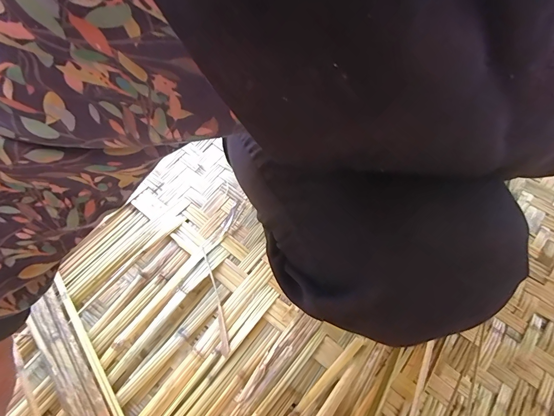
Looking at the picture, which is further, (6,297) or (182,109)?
(6,297)

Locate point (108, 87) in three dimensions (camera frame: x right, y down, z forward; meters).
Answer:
(-0.095, -0.068, 0.191)

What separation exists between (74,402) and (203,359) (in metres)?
0.160

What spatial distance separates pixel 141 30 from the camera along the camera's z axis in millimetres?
160

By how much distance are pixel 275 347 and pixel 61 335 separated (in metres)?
0.290

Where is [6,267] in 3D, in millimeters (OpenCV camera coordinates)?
(-235, 52, 295)

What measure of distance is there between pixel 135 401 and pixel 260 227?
0.298m

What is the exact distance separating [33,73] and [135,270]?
0.392 metres

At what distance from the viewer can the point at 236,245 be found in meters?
0.547

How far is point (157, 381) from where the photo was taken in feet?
1.524

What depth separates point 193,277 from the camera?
0.508 metres

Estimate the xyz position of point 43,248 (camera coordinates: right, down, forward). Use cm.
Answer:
(-20.9, 3.6, 30.2)

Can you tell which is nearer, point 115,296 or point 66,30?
point 66,30

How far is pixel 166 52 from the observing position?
0.169 m

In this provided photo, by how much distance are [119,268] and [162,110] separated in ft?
1.267

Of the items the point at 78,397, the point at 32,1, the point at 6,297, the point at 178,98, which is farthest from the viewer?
the point at 78,397

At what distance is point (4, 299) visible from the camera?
30.0cm

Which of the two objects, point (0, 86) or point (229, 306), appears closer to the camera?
point (0, 86)

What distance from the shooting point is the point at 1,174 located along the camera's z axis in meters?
0.239

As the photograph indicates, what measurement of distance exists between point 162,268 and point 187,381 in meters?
0.168

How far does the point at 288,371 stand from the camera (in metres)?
0.456

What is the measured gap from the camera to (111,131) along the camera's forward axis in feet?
0.670

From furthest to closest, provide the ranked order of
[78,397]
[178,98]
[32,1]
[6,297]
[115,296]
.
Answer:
1. [115,296]
2. [78,397]
3. [6,297]
4. [178,98]
5. [32,1]
